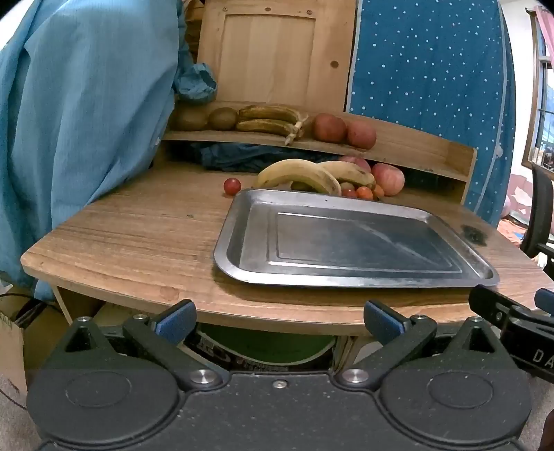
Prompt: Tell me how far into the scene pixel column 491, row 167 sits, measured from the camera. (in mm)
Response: 497

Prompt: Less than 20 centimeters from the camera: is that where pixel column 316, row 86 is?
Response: No.

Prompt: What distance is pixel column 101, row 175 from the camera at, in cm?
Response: 30.1

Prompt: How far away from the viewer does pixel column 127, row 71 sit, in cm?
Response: 28.2

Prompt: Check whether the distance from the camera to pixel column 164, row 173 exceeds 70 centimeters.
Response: No.

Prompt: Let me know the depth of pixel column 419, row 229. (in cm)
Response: 32.6

